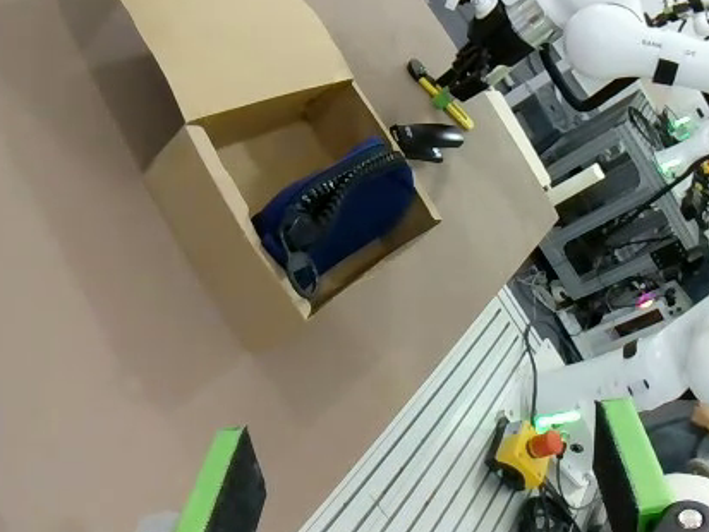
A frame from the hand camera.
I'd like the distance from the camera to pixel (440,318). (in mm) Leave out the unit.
726
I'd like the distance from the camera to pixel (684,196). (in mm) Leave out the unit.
2341
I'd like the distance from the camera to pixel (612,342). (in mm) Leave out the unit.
2807
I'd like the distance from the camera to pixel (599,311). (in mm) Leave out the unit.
2872
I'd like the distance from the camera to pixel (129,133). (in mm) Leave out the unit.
529
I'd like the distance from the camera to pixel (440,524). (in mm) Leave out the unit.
769
